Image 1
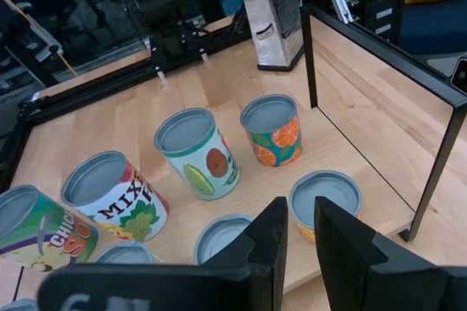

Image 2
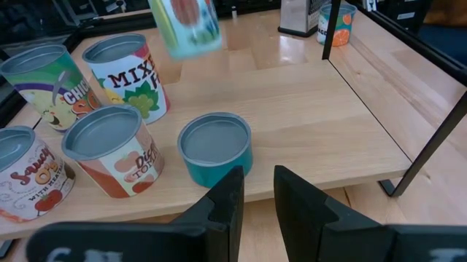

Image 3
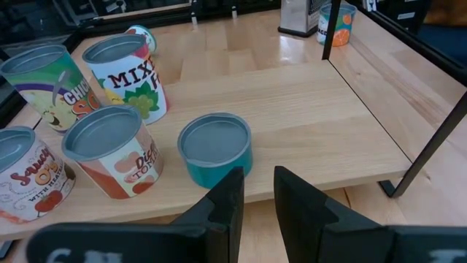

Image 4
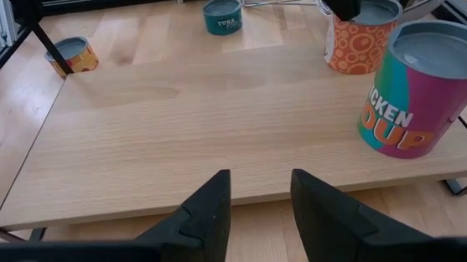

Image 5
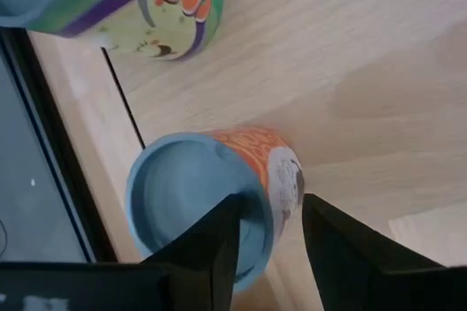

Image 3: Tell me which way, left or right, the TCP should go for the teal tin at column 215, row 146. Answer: Left.
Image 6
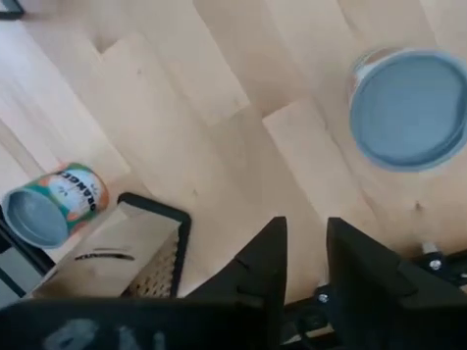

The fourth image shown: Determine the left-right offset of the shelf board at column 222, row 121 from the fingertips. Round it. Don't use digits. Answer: Three centimetres to the left.
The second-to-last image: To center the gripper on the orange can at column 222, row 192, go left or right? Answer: Left.
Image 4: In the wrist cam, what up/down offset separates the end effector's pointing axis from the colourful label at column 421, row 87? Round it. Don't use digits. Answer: Three centimetres up.
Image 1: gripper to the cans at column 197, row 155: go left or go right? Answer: Left.
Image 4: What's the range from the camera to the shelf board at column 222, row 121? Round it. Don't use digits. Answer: Twenty-seven centimetres.
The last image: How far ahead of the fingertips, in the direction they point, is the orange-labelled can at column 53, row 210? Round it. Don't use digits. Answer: Fifteen centimetres.
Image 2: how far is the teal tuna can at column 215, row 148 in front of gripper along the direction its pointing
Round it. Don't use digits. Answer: Nine centimetres.
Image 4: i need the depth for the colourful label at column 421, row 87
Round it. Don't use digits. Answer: Seventeen centimetres.
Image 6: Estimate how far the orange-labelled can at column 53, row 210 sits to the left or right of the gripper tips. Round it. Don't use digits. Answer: Twenty centimetres to the left.
